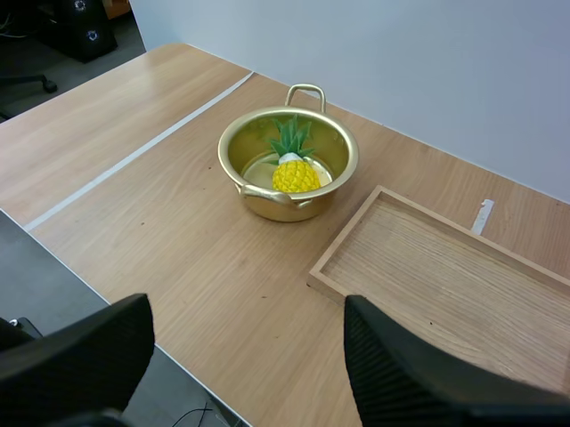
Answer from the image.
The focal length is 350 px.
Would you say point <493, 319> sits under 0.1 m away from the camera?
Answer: No.
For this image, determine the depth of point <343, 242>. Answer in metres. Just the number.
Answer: 0.392
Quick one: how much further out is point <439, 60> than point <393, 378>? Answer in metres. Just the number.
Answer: 0.366
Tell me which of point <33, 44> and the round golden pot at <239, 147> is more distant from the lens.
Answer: point <33, 44>
